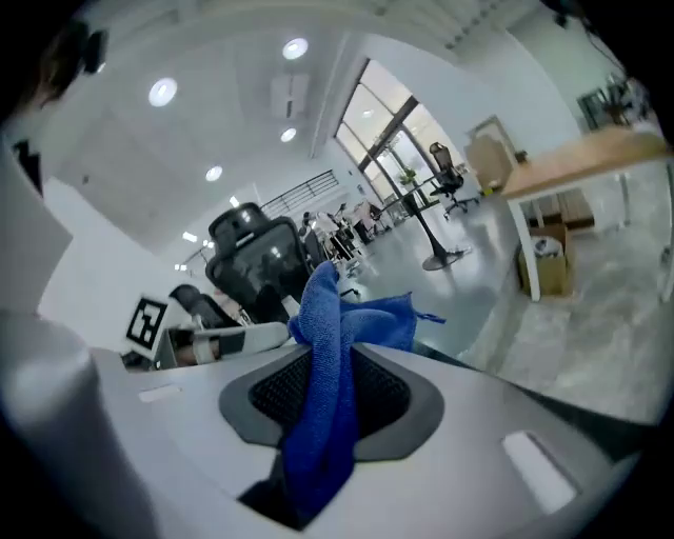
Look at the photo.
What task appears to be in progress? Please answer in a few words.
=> Handling a blue cloth.
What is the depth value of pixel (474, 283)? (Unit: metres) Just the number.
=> 0.89
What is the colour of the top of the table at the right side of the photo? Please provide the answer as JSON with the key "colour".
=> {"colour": "light brown"}
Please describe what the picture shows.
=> The picture is a wide-angle view from a gripper holding a blue cloth in a bright, high-ceilinged room with office chairs, tables and large windows.
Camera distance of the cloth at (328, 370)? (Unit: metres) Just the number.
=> 0.09
